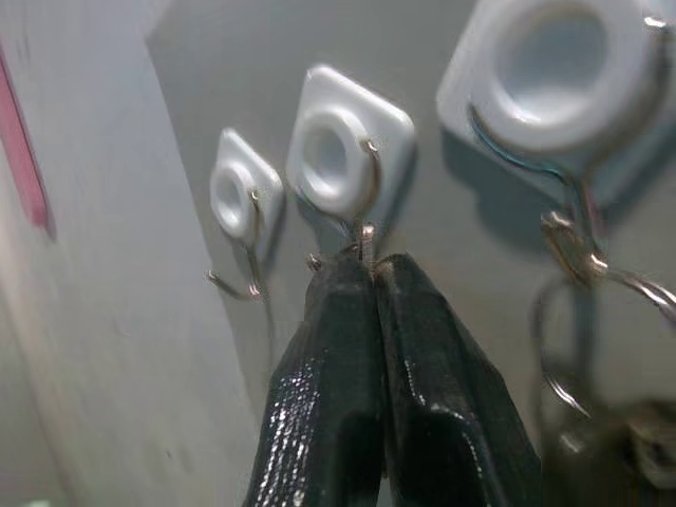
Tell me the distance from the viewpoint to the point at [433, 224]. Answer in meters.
Around 0.117 m.
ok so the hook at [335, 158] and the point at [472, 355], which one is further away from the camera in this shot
The hook at [335, 158].
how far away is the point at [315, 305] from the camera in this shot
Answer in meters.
Around 0.076 m.
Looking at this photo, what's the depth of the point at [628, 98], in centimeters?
Around 7.2 cm.
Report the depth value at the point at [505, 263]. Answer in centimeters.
Around 10.1 cm.
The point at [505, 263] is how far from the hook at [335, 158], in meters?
Around 0.056 m.
